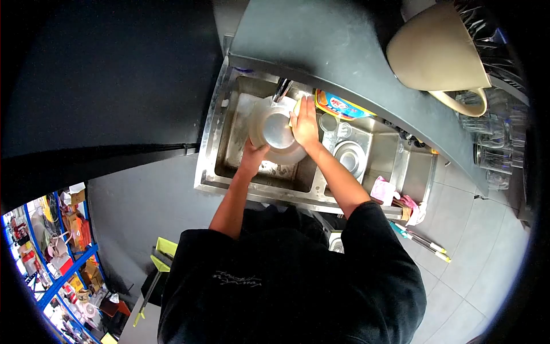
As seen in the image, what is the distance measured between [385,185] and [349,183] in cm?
56.8

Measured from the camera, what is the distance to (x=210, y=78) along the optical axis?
1.885 feet

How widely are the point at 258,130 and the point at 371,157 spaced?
0.81 metres

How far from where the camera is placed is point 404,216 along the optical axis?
83.1 cm

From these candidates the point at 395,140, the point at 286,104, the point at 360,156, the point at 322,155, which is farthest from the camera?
the point at 360,156

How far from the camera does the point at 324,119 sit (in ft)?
2.21

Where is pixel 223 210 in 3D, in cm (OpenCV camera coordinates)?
(-11.5, 10.7, 44.1)

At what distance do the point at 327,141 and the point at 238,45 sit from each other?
25.60 inches

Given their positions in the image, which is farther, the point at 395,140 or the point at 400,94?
the point at 395,140

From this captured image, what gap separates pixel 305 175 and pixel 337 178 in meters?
0.45

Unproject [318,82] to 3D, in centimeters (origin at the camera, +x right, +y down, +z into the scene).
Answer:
(4.7, -8.0, 14.4)

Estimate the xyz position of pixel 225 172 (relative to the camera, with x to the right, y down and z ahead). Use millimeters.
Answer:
(-220, 14, 903)

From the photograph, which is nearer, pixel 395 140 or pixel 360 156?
pixel 395 140

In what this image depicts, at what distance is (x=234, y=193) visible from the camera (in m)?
0.46

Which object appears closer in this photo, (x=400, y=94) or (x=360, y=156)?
(x=400, y=94)

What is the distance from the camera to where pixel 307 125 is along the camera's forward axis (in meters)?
0.53

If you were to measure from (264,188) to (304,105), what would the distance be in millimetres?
352

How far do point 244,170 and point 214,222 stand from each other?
16.4 centimetres

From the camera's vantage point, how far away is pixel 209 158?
25.84 inches

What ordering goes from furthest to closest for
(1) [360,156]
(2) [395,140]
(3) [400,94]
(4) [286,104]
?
(1) [360,156]
(2) [395,140]
(4) [286,104]
(3) [400,94]

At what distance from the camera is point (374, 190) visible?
850 millimetres

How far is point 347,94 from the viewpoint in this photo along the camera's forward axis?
5.74 inches

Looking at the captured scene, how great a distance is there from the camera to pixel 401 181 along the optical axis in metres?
1.09
